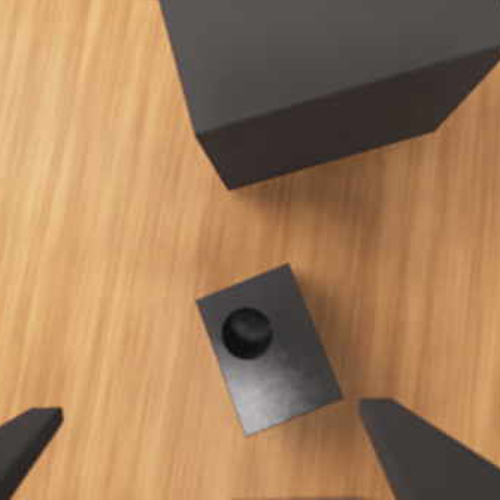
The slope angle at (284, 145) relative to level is 90 deg.
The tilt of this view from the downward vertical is 6 deg.
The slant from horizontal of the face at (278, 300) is 0 deg.
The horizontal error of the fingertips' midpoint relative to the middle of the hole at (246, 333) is 0.007 m.
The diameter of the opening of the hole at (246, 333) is 0.022 m.
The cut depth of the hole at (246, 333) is 0.025 m.
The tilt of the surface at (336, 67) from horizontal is 0 deg.
